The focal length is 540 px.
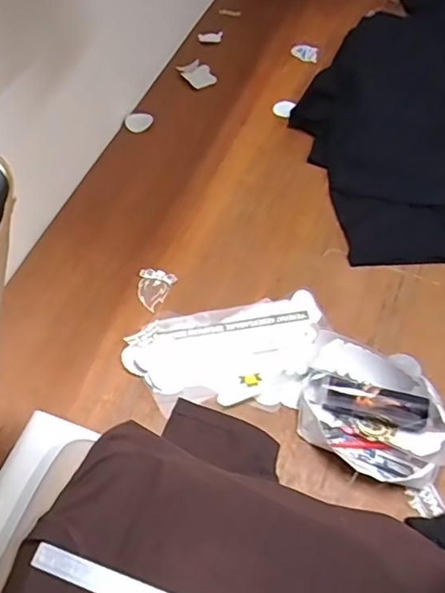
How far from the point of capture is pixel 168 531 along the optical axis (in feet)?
1.974

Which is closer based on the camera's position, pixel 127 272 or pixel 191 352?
pixel 191 352

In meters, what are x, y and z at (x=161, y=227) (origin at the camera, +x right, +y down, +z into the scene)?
(-0.114, -0.127, 0.989)

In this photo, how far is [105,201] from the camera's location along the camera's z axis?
105.2 centimetres

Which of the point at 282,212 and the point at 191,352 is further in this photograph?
the point at 282,212

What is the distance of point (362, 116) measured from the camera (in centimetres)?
115.6

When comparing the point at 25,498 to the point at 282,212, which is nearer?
the point at 25,498

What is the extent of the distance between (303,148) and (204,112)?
23.5 cm

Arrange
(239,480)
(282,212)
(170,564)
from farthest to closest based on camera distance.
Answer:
(282,212), (239,480), (170,564)

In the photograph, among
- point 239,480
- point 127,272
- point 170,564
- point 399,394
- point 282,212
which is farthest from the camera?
point 282,212

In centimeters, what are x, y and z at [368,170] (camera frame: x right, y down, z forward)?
(27.8, -24.4, 108.6)

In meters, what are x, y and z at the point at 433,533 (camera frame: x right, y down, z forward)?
(0.254, 0.289, 0.697)

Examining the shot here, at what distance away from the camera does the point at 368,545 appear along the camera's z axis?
2.078 feet

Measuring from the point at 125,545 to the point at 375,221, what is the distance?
0.706m

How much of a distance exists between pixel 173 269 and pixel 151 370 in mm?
202

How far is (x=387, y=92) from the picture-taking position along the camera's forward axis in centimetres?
118.4

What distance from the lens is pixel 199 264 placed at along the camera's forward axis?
0.942 metres

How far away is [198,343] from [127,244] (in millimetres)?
241

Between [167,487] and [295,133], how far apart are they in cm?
80.0

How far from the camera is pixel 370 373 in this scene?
800 mm

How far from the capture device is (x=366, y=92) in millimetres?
1184

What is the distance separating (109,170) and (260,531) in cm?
76.9

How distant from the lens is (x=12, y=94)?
951 millimetres
